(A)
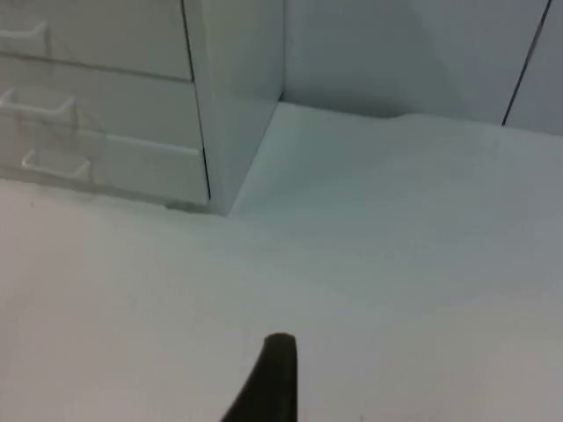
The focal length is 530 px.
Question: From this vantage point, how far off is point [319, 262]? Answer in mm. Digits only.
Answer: 543

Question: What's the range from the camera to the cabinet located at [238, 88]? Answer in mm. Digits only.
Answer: 533

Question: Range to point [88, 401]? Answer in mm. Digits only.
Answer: 436

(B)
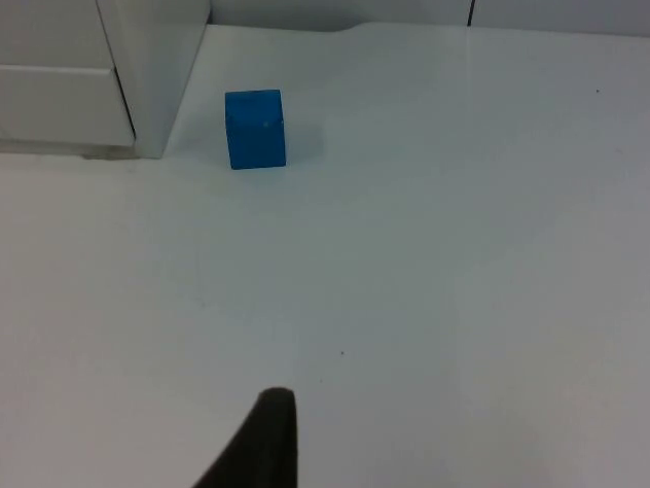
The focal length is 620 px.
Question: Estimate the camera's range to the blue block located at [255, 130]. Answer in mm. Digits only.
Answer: 531

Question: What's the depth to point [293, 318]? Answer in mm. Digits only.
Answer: 457

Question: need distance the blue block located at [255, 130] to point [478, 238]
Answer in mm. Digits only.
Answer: 206

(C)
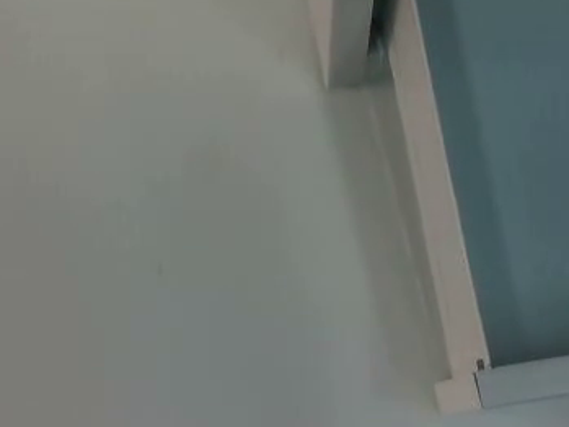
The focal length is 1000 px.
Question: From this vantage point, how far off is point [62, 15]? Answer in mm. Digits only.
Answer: 439

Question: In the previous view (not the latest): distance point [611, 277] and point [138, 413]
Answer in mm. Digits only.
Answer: 361

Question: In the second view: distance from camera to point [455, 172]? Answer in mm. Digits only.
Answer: 568

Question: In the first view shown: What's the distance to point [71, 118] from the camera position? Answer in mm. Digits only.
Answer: 518

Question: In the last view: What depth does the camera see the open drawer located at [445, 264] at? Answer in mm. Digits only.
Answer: 381

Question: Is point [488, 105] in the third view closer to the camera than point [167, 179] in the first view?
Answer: yes

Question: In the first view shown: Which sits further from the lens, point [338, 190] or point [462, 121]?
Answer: point [462, 121]

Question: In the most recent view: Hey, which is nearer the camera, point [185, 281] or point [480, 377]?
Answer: point [480, 377]

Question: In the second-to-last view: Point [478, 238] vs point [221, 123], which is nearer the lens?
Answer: point [478, 238]

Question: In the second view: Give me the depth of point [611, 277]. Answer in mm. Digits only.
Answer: 487

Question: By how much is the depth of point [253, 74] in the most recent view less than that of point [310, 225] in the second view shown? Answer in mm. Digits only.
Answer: 95

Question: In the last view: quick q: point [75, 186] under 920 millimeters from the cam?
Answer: yes

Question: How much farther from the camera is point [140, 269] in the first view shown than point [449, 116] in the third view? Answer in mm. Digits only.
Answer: 131

